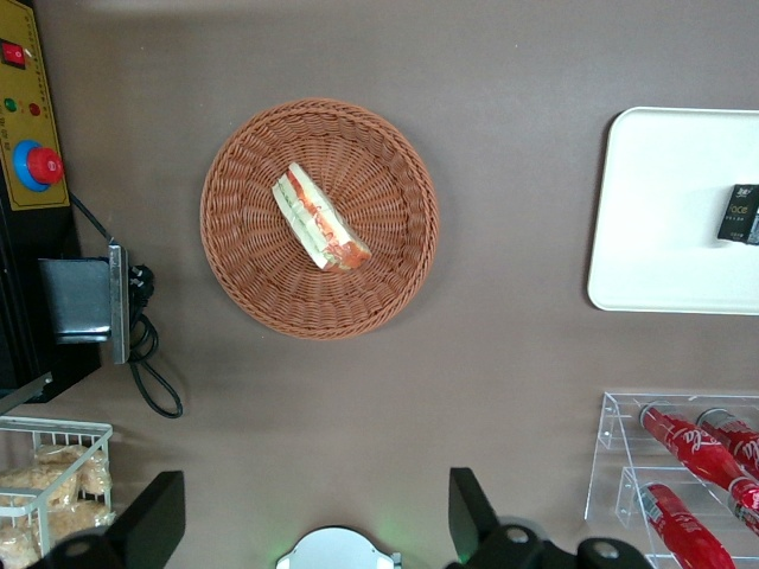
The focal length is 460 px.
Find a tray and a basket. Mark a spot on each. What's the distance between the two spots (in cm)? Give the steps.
Tray: at (664, 261), depth ≈ 62.5 cm
Basket: at (242, 273), depth ≈ 60.2 cm
Difference across the image ≈ 56.9 cm
Depth difference = 62.5 − 60.2 = 2.3 cm
Distance = √(difference across the image² + depth difference²) = √(56.9² + 2.3²) = 56.9 cm
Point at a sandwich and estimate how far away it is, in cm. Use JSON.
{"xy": [319, 218], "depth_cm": 51.4}
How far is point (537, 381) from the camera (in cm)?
67.2
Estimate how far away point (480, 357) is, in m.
0.66
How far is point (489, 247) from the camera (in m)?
0.62
